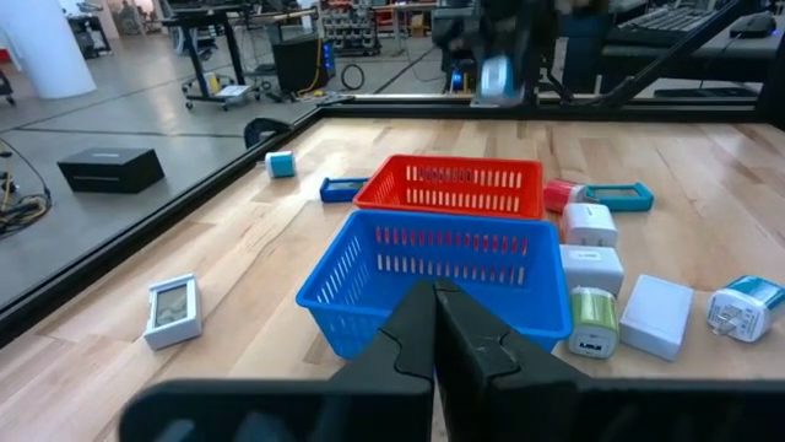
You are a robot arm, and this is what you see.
Q1. Compute the lateral displacement of the blue perforated plastic tray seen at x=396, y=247 from the center of the fingertips.
A1. Left: 0.4 inches

Q2. How far forward along the gripper's axis does the blue perforated plastic tray sit relative to the gripper's fingertips?
A2. 7.9 inches

